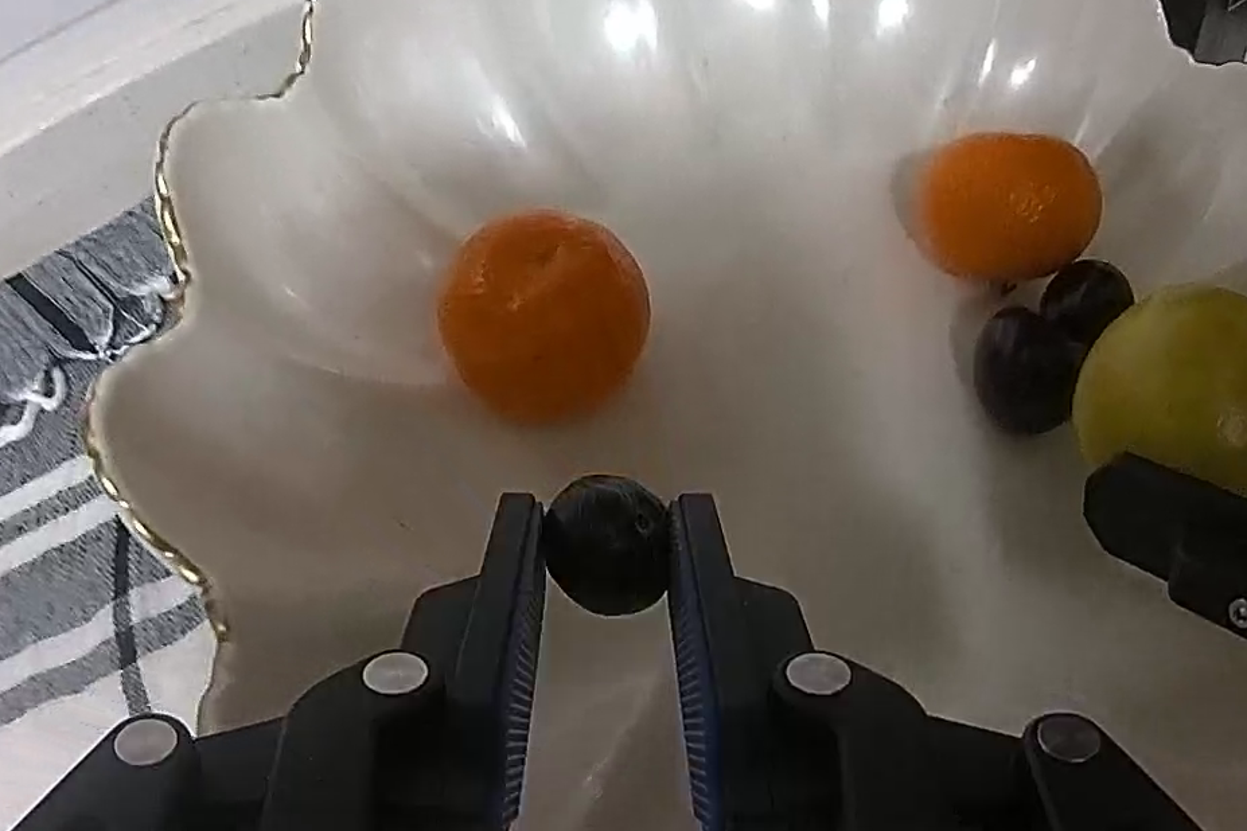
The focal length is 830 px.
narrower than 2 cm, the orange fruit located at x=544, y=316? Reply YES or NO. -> NO.
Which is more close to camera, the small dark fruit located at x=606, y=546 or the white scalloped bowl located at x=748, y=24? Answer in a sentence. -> Comparing the small dark fruit located at x=606, y=546 and the white scalloped bowl located at x=748, y=24, the smaller distance from the camera belongs to the small dark fruit.
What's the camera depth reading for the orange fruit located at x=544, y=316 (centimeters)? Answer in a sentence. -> In this image, the depth of the orange fruit located at x=544, y=316 is roughly 16.1 cm.
